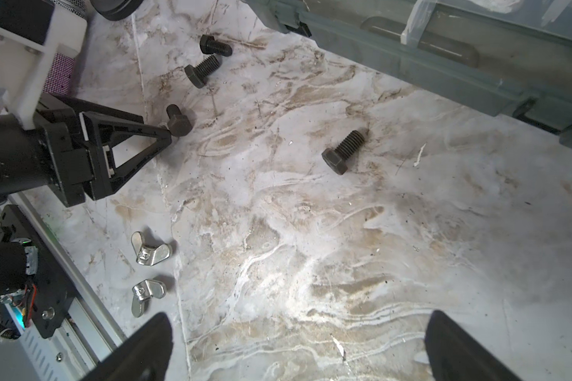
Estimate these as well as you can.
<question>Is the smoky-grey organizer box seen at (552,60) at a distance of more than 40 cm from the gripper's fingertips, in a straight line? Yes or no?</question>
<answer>no</answer>
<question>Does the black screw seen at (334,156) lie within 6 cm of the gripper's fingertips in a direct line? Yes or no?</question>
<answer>no</answer>
